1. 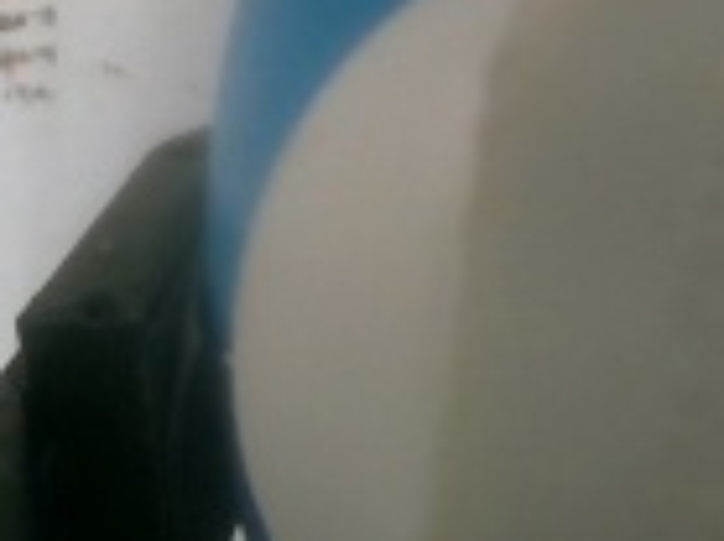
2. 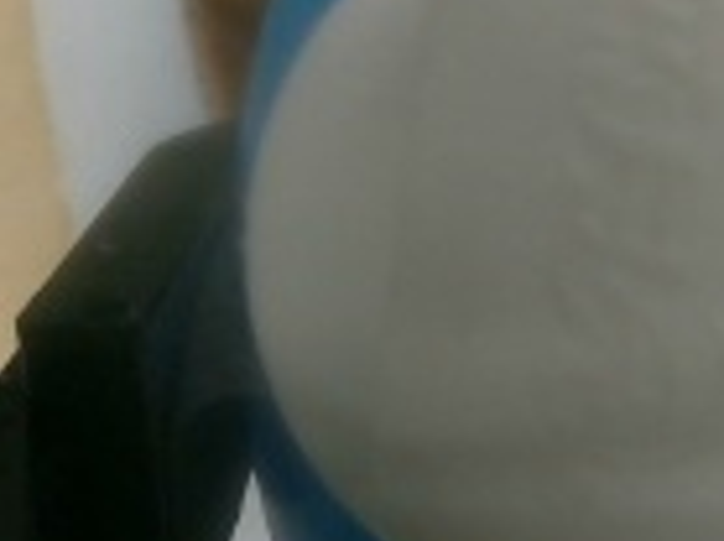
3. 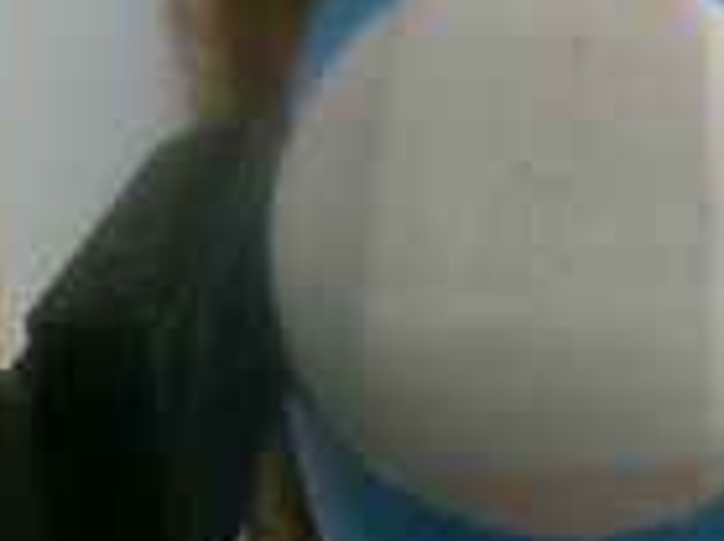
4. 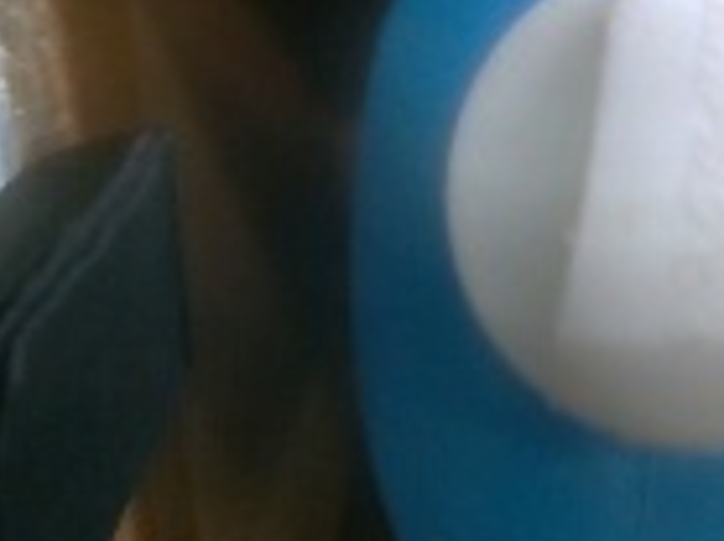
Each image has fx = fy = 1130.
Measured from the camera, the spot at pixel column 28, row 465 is 7.2 centimeters away.
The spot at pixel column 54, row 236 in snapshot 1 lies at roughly 34.9 centimeters from the camera.
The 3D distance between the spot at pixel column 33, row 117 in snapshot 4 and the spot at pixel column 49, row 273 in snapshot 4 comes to 3.0 centimeters.
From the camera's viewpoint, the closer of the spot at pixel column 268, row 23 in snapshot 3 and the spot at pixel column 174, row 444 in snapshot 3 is the spot at pixel column 174, row 444 in snapshot 3.
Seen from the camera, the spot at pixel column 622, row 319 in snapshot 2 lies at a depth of 6.5 centimeters.
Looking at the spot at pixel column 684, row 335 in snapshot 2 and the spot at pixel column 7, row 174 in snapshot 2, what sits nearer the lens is the spot at pixel column 684, row 335 in snapshot 2.
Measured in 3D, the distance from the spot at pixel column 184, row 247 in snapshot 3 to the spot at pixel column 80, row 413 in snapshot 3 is 1.4 centimeters.
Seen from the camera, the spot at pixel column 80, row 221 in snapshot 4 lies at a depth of 8.3 centimeters.
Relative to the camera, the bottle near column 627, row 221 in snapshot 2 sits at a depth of 6.4 centimeters.
